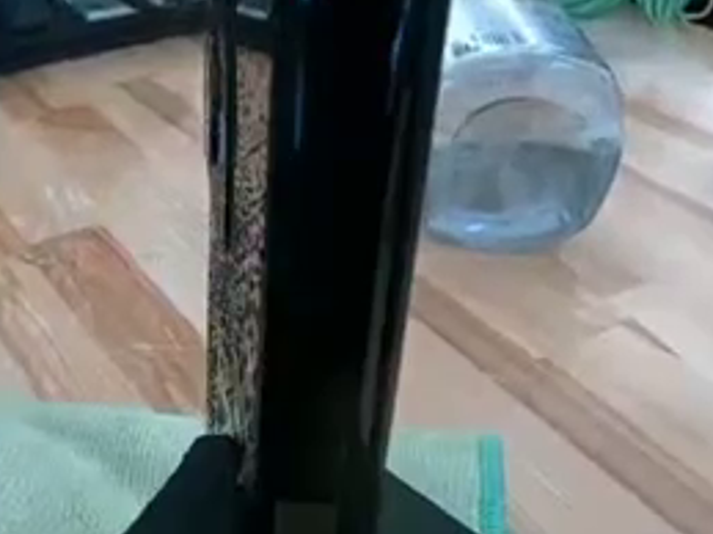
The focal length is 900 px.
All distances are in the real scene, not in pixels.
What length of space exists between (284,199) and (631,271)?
0.318m

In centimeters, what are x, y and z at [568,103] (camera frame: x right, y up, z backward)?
(7.3, 5.8, -33.6)

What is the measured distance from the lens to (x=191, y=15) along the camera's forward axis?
1.900 feet

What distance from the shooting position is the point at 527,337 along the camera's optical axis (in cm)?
32.4

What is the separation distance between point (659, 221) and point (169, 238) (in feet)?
0.674

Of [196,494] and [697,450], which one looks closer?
[196,494]

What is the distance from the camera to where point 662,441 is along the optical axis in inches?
11.11

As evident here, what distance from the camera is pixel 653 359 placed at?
31.8 centimetres

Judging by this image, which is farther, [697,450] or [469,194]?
[469,194]

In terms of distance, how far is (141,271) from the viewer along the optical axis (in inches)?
13.61

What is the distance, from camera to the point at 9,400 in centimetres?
27.6

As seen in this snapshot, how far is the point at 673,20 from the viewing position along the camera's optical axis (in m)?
0.613

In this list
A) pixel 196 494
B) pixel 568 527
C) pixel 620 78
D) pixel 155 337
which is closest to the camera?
pixel 196 494

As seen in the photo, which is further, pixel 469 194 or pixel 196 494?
pixel 469 194

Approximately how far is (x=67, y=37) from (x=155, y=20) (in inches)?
2.35

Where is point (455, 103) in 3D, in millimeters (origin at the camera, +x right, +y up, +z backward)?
(34, 59, -336)

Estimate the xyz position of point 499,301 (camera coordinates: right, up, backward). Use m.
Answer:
(0.051, -0.013, -0.341)

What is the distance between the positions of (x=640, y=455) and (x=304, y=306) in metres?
0.233

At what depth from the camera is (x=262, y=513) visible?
7.3 cm

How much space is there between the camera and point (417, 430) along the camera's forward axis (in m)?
0.276

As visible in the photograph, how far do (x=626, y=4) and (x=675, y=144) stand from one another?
128 mm

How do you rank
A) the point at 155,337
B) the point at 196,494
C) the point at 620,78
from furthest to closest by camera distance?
the point at 620,78 > the point at 155,337 > the point at 196,494

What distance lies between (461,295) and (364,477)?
273 mm
